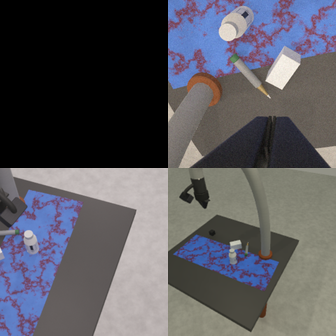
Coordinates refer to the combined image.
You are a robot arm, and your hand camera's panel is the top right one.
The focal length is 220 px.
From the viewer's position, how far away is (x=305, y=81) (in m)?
0.477

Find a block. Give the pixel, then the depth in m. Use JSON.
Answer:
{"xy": [283, 67], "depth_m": 0.422}

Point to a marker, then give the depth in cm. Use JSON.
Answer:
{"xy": [248, 74], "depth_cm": 47.7}

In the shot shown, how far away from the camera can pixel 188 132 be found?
395 millimetres

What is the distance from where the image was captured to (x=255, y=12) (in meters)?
0.418

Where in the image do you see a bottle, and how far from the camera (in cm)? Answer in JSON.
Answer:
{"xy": [236, 23], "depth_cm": 35.1}

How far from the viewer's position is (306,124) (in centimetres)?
54.4

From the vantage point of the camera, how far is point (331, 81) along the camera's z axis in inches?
18.19

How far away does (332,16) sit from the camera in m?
0.387

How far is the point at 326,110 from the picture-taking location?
19.96 inches
